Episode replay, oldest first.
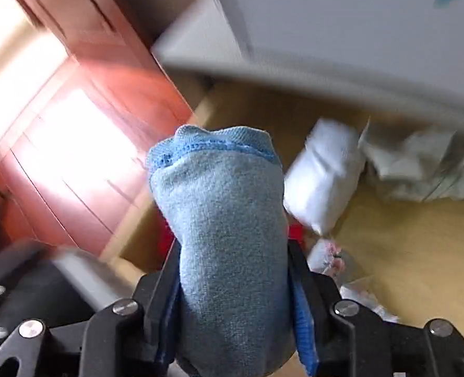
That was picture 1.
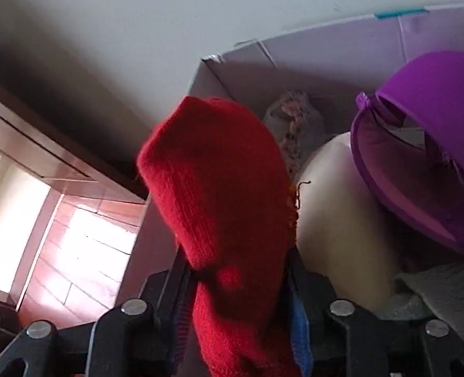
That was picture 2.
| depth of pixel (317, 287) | 90 millimetres. |
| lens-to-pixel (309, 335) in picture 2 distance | 73 millimetres. |
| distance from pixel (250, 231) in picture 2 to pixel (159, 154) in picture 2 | 37 millimetres. |
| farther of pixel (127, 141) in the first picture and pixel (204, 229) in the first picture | Pixel (127, 141) in the first picture. |
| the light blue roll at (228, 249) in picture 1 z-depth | 93 millimetres. |
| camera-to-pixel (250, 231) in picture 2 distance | 100 millimetres. |
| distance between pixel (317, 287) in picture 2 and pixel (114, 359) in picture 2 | 60 millimetres. |
